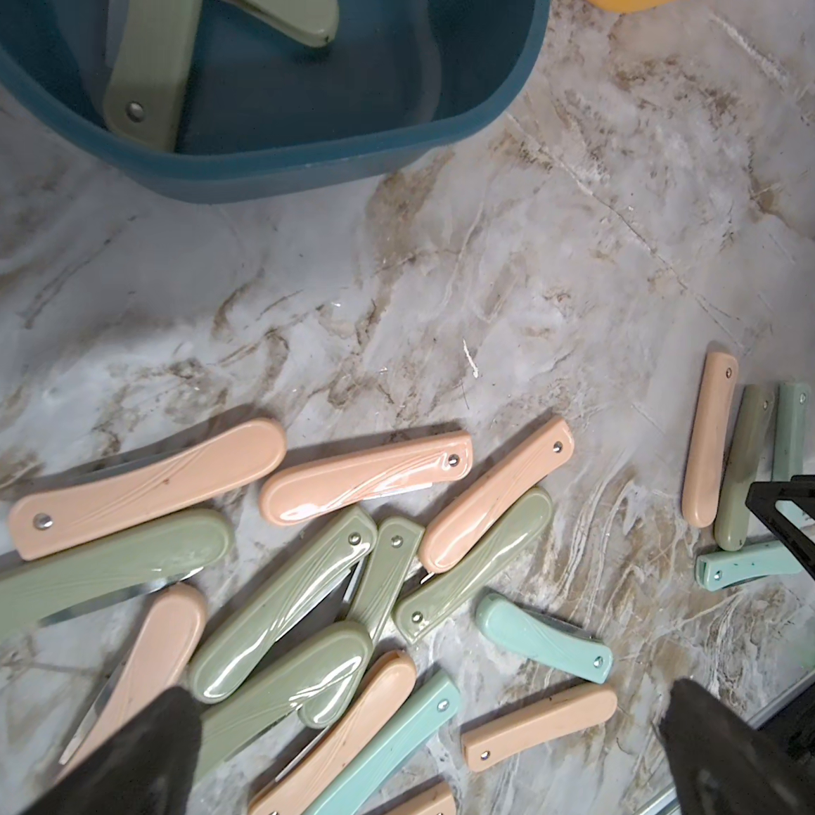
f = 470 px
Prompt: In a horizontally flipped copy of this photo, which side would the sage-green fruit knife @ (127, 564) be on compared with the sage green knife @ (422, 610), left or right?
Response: right

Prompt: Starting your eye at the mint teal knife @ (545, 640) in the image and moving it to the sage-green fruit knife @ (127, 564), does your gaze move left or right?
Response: left

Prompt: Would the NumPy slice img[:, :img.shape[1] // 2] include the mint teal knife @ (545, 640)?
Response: no

